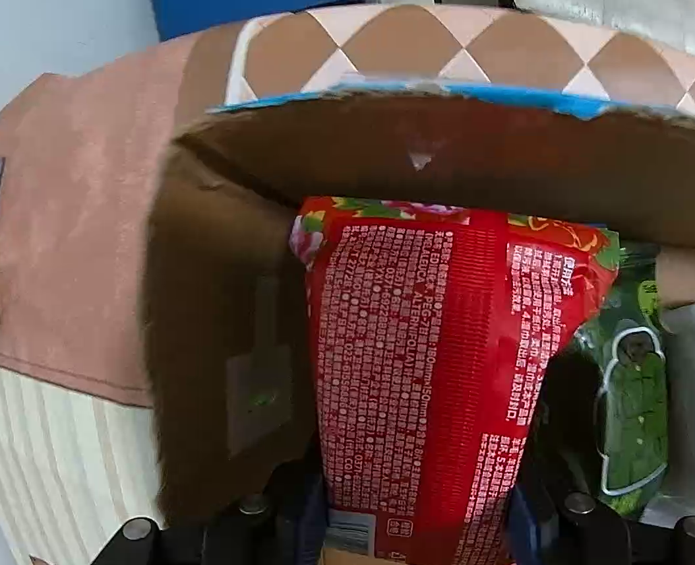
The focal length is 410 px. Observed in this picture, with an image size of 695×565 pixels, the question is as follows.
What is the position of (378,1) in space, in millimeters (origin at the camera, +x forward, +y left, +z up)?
(465, -26, 391)

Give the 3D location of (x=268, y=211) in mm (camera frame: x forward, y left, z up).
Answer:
(122, 24, 22)

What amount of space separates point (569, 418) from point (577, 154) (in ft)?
0.297

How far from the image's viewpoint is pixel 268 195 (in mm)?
117

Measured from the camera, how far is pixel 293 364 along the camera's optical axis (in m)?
0.146

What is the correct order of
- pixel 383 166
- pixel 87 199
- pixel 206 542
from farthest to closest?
pixel 87 199
pixel 383 166
pixel 206 542

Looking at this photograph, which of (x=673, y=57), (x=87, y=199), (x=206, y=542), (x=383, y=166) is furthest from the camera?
(x=87, y=199)

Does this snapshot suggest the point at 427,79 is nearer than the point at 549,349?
No

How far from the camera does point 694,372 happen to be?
10.3 centimetres

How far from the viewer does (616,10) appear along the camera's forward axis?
1.292 feet

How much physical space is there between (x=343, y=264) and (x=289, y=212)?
54mm

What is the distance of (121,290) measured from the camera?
21.0cm

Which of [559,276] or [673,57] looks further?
[673,57]

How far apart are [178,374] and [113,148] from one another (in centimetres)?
19.3

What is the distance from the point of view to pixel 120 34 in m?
0.438

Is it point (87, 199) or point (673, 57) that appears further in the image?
point (87, 199)

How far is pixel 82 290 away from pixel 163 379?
18.9cm

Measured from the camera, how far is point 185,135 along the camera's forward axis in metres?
0.075

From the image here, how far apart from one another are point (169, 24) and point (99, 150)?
1.377 feet

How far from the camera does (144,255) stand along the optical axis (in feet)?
0.252

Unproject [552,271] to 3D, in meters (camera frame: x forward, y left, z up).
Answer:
(0.079, -0.043, 0.003)

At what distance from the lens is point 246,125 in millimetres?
73

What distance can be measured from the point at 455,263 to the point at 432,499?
2.10 inches
